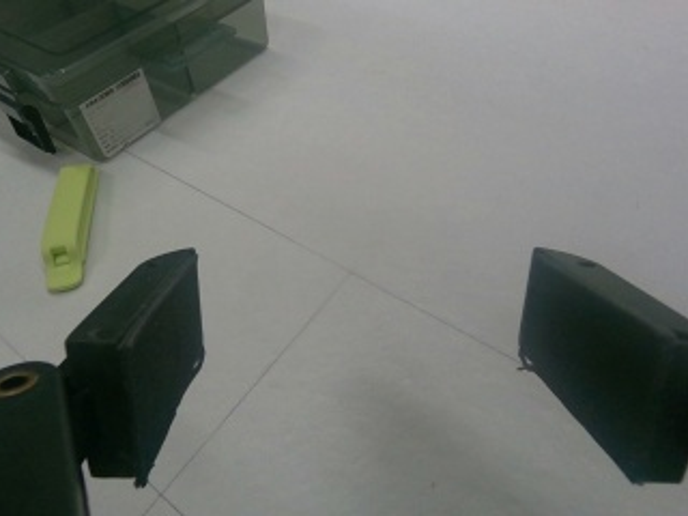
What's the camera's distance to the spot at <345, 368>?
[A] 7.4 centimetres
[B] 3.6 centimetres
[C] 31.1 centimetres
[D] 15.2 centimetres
D
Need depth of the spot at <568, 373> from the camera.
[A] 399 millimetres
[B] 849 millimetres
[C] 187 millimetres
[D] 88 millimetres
D
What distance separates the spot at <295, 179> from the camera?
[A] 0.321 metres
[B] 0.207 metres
B
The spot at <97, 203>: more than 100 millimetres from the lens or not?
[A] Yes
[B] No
A
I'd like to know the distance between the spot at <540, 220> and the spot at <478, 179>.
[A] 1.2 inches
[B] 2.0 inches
A
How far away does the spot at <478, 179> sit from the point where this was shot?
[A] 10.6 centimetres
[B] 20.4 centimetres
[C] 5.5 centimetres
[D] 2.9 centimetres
B
